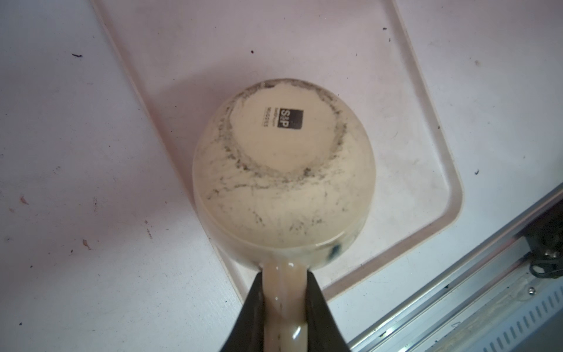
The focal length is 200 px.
i need the depth for the mug located at x=283, y=182
0.074 metres

How far off is point x=84, y=97 from the mug located at x=283, y=182?
0.224 metres

Out of point x=394, y=334 and point x=90, y=103, which one is the farther away?
point x=394, y=334

does the camera sit more than 0.11 metres from point x=415, y=228
Yes or no?
yes

Is point x=84, y=97 less than 0.1 metres out from the lens? Yes or no?
no

What's the distance to point x=406, y=19 from the camera position?
0.221 metres

